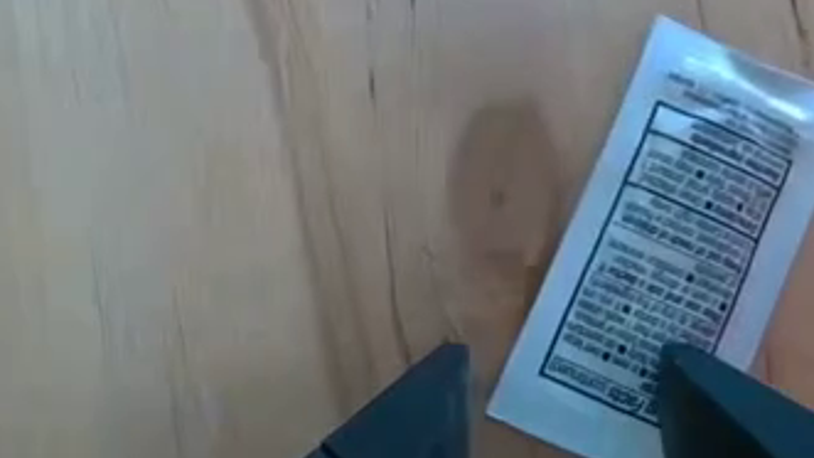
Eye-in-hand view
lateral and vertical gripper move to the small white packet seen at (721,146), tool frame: 24 millimetres right / 25 millimetres up
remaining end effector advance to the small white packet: 26 millimetres
